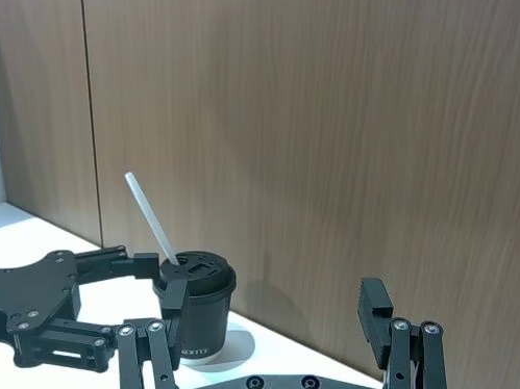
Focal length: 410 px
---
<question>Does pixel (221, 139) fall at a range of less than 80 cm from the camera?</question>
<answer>Yes.</answer>
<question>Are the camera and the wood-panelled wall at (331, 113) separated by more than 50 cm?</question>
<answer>No.</answer>
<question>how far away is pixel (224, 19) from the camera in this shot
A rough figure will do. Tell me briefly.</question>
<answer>44 cm, roughly.</answer>
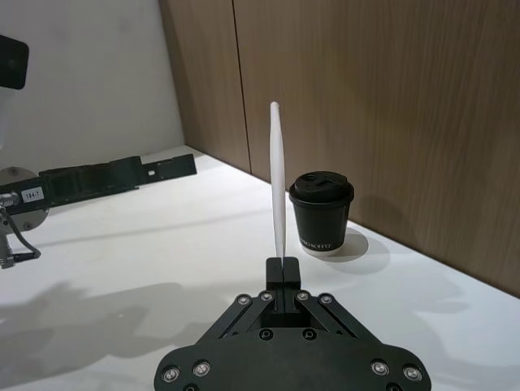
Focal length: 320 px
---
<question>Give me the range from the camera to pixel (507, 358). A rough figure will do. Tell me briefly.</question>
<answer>I'd say 30 cm.</answer>
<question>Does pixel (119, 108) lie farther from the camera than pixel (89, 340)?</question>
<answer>Yes.</answer>
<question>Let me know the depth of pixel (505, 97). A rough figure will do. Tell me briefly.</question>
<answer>It's about 31 cm away.</answer>
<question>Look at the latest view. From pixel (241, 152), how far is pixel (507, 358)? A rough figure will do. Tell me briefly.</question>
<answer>59 cm or so.</answer>
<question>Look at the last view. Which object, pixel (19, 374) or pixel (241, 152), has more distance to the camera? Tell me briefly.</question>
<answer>The more distant is pixel (241, 152).</answer>
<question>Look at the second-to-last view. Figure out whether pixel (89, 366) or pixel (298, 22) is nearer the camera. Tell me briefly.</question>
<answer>The nearer one is pixel (89, 366).</answer>
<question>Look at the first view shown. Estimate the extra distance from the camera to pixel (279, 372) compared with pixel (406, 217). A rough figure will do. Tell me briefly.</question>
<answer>7 cm behind.</answer>
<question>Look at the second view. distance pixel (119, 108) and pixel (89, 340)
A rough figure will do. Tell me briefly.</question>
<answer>That's roughly 67 cm.</answer>
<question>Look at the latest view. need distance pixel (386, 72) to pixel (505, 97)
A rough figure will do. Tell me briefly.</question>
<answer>Roughly 13 cm.</answer>
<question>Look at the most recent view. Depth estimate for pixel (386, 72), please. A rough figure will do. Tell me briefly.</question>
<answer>That's 40 cm.</answer>
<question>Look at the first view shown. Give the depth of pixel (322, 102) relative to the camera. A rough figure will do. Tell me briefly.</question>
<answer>The depth is 40 cm.</answer>
